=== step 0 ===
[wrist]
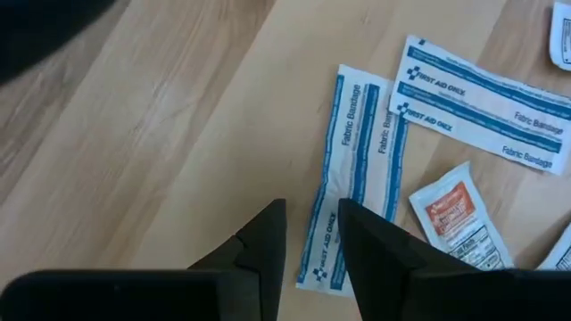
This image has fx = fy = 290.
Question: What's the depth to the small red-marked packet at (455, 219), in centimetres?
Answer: 12.3 cm

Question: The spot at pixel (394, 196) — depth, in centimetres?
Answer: 11.9 cm

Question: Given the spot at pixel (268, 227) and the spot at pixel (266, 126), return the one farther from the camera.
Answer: The spot at pixel (266, 126)

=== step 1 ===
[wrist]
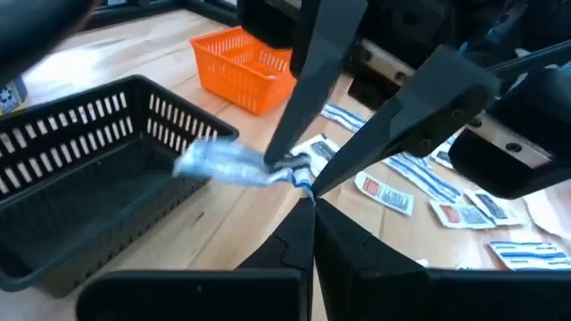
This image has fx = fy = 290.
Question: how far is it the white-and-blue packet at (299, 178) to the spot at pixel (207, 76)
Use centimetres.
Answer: 28.0 cm

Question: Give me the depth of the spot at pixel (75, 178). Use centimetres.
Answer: 22.6 cm

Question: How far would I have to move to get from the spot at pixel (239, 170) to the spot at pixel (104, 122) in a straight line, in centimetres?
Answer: 18.9 cm

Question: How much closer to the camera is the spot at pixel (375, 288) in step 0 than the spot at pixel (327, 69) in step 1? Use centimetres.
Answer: 4.7 cm

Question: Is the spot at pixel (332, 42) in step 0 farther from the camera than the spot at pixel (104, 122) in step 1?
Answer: No

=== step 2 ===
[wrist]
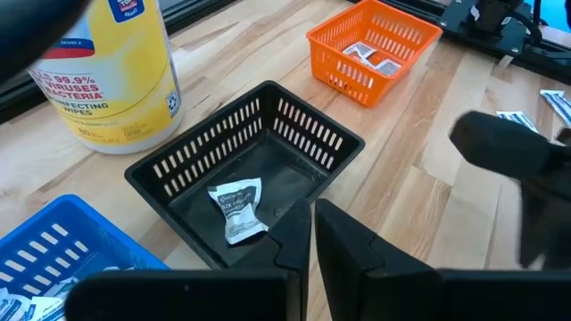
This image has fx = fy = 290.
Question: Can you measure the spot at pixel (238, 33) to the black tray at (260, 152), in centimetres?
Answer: 23.0 cm

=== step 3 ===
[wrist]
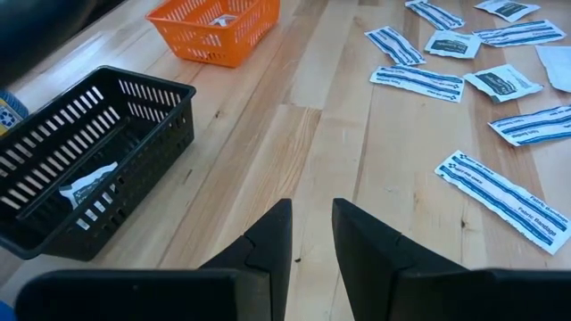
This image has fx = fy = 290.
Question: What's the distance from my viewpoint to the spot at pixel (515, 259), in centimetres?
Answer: 18.5 cm

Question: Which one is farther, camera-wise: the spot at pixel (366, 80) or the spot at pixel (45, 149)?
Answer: The spot at pixel (366, 80)

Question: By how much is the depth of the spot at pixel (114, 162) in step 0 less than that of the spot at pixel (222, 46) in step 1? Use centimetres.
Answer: 27.9 cm

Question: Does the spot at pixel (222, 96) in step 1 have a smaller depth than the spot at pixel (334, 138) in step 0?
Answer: No

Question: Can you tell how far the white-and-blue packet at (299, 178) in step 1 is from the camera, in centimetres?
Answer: 11.7 cm

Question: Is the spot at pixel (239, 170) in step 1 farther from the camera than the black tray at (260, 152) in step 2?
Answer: No

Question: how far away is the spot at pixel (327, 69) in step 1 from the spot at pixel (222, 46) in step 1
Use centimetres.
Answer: 30.1 cm

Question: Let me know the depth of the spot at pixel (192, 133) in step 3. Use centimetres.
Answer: 26.4 cm

